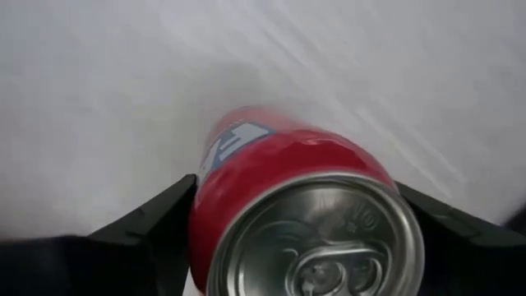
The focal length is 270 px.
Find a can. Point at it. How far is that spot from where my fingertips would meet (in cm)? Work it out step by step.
Where the fingertips would meet: at (287, 194), depth ≈ 10.9 cm
Can: at (304, 230), depth ≈ 6.7 cm
Ahead = object depth - fingertip depth = 6.7 - 10.9 = -4.2 cm
Right of the fingertips ≈ 0.0 cm
Down from the fingertips ≈ 0.2 cm
Straight-line distance = √(ahead² + right² + down²) = √((-4.2)² + 0.0² + 0.2²) = 4.2 cm
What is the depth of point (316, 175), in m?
0.07
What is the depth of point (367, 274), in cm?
7.2
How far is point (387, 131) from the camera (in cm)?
20.4
